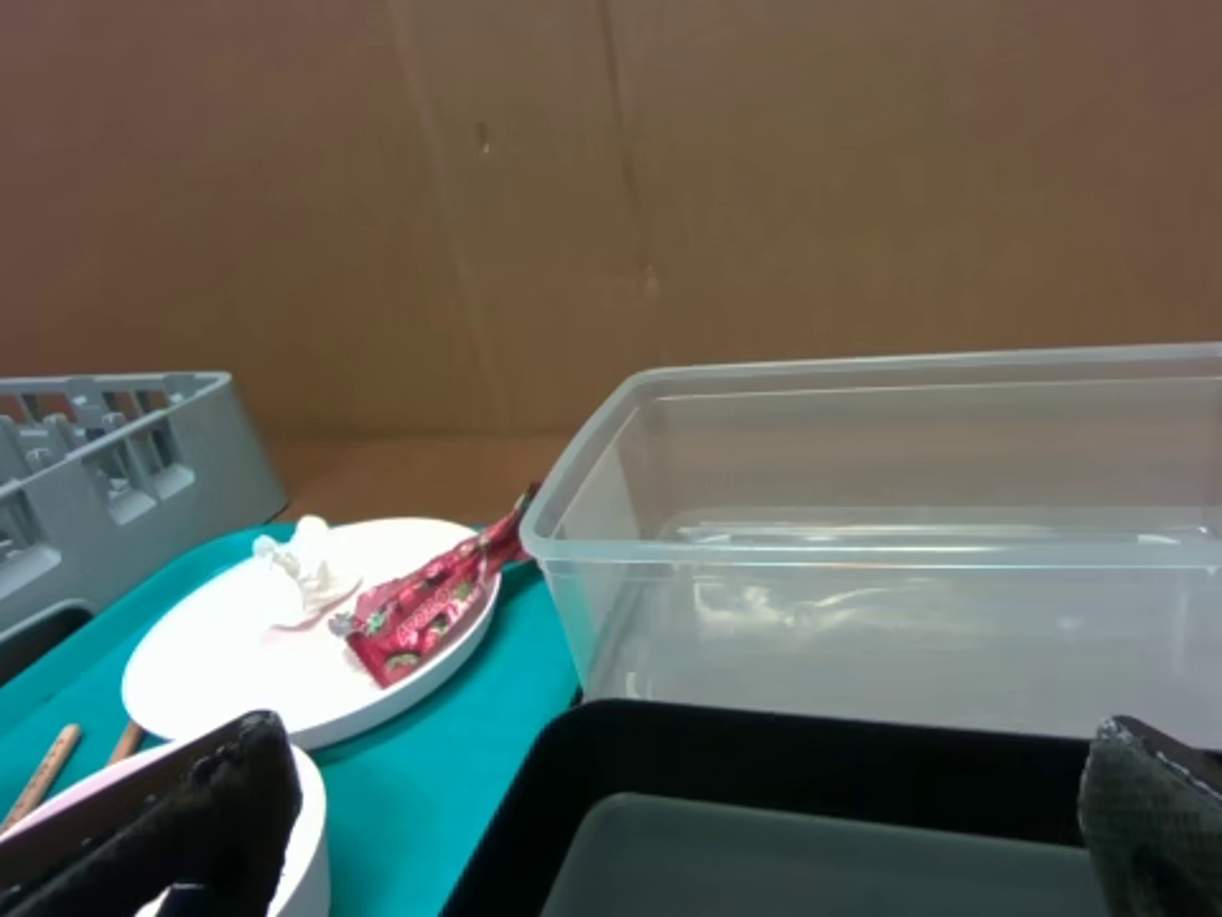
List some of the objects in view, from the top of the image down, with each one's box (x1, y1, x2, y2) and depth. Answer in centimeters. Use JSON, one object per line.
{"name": "red candy wrapper", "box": [334, 484, 540, 688], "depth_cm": 40.1}
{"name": "white plate", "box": [122, 520, 499, 749], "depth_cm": 43.3}

